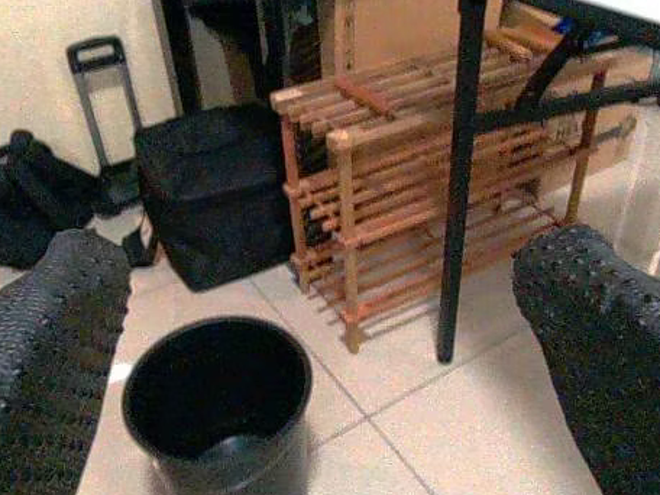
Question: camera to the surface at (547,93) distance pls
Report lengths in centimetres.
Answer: 99.1 cm

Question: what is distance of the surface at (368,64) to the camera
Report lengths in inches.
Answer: 43.0 in

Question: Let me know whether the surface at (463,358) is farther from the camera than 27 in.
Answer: yes

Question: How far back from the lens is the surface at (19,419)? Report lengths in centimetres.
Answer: 6.0 cm

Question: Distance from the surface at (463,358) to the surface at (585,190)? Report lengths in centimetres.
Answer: 64.2 cm

